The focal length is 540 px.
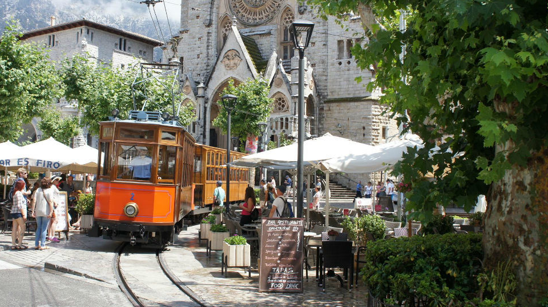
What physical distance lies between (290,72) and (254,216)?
2231 cm

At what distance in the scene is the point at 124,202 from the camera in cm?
1237

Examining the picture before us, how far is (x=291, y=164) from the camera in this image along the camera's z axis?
43.5ft

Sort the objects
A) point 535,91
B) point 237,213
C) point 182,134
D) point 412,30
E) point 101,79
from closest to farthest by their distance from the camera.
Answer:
1. point 535,91
2. point 412,30
3. point 182,134
4. point 237,213
5. point 101,79

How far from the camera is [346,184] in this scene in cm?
3223

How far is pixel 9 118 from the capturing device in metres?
22.9

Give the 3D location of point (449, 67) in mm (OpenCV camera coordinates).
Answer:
(1711, -835, 5249)

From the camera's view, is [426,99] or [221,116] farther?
[221,116]

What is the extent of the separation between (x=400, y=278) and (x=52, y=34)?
49.1m

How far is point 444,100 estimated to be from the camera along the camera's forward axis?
20.6ft

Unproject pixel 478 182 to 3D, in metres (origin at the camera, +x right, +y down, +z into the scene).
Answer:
(2.37, 0.33, 6.27)

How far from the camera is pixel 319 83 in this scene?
3410 centimetres

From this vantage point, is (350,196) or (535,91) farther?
(350,196)

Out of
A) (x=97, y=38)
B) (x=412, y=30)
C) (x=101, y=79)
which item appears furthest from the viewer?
(x=97, y=38)

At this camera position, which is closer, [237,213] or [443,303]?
[443,303]

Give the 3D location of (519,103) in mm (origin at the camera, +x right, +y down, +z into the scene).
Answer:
(2375, -481, 5221)

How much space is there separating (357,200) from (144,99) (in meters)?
12.4

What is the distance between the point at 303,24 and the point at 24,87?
651 inches

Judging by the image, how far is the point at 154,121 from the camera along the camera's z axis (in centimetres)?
1277

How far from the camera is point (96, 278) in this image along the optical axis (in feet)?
30.5

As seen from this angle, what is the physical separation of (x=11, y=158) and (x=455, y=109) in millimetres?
13676

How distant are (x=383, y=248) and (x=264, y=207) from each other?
10796mm

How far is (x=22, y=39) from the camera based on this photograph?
5003cm
